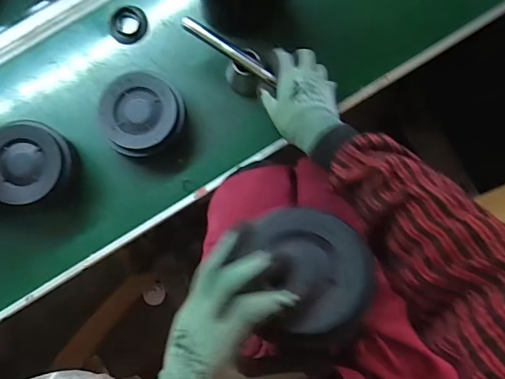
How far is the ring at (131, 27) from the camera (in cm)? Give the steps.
Edge pixels: (129, 6), (129, 44)
Real span ≈ 5.9 cm
Span in the image = 44 - 6 = 38 px
Focal length ≈ 410 px
Distance = focal length × real span / span in the image = 410 × 5.9 / 38 = 63.7 cm
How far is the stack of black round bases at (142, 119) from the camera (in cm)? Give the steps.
Edge pixels: (98, 114), (186, 114)
Real span ≈ 13.1 cm
Span in the image = 186 - 98 = 88 px
Distance = focal length × real span / span in the image = 410 × 13.1 / 88 = 61.0 cm
